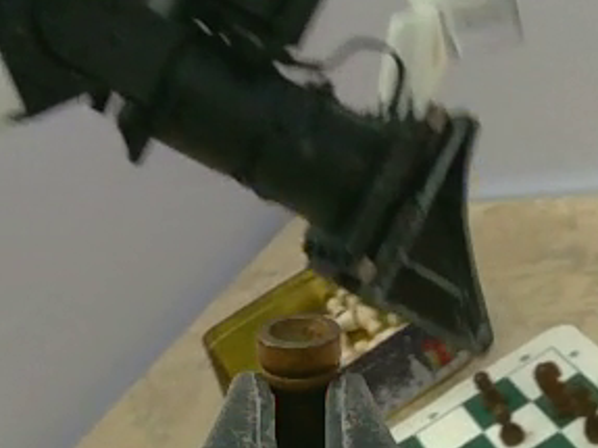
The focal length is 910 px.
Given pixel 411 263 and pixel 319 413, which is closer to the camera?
pixel 319 413

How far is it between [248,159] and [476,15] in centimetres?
12.8

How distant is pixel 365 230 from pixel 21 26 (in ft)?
0.567

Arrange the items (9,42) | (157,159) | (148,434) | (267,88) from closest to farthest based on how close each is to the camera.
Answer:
1. (9,42)
2. (267,88)
3. (148,434)
4. (157,159)

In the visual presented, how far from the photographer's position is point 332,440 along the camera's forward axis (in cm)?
11.1

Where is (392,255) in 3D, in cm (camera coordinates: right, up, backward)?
(4.4, -1.5, -42.6)

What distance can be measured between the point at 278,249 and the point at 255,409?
0.853m

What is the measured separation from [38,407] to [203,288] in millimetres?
219

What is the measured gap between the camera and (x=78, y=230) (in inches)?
34.72

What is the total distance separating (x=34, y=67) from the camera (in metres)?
0.368

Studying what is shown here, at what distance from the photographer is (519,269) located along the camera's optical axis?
0.715 meters

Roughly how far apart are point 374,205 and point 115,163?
539 mm

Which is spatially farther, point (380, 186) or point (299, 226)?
point (299, 226)

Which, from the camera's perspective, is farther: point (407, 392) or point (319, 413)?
point (407, 392)

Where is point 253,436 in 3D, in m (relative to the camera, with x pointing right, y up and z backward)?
(-0.006, -0.026, -0.111)

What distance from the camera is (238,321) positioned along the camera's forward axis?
0.770 m

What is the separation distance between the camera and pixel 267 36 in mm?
408

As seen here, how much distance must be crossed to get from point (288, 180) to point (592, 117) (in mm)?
411

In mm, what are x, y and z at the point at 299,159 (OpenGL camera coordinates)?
(0, 29, -418)

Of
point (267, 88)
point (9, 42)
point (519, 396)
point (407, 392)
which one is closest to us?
point (9, 42)

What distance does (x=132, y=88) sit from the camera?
38.3cm

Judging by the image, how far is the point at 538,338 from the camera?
0.627m

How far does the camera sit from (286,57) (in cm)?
41.5
